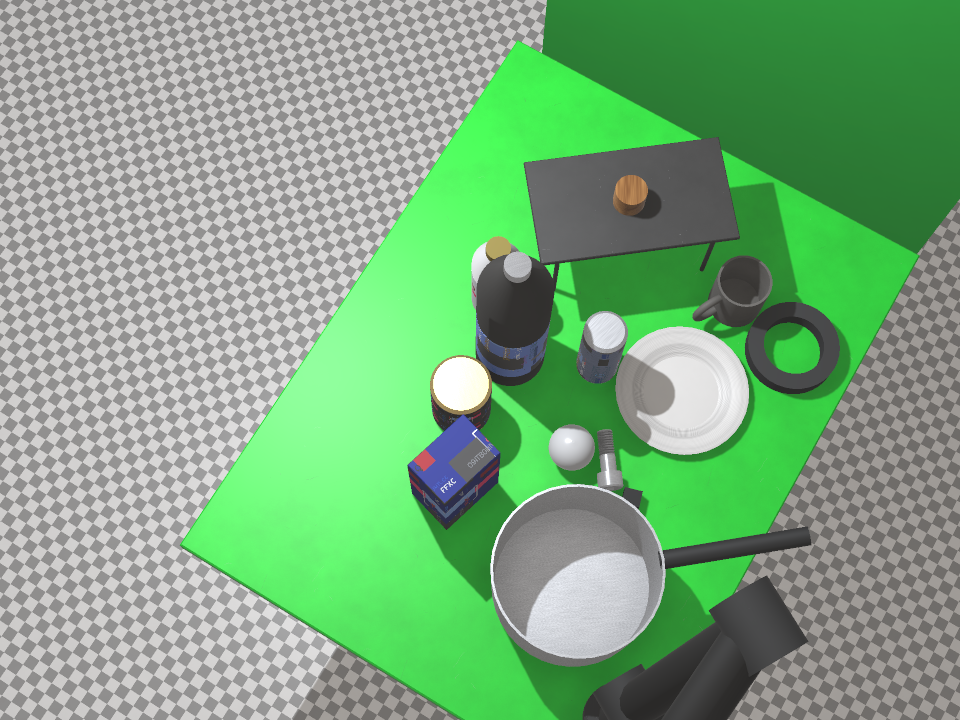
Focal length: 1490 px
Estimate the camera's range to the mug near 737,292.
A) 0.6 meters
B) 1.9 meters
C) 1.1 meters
B
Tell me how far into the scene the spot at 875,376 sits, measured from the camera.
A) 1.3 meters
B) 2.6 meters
B
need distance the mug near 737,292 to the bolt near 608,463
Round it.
0.3 meters.
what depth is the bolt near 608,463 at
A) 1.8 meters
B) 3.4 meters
A
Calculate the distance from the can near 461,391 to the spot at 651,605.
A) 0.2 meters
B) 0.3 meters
B
